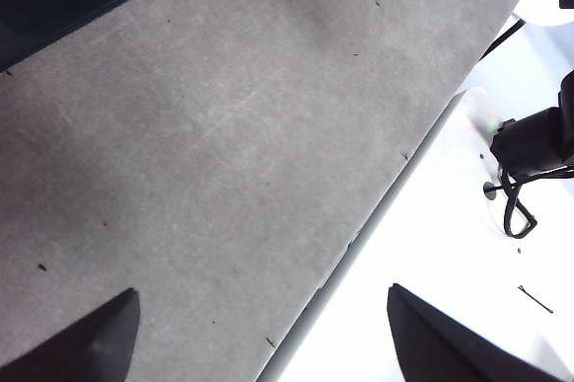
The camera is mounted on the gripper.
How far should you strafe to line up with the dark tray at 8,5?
left by 16.4 centimeters
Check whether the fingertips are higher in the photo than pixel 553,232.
no
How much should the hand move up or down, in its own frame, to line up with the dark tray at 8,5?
up by 8.2 centimeters
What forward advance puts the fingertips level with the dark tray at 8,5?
roughly 20.4 centimeters
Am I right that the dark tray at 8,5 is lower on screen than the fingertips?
no
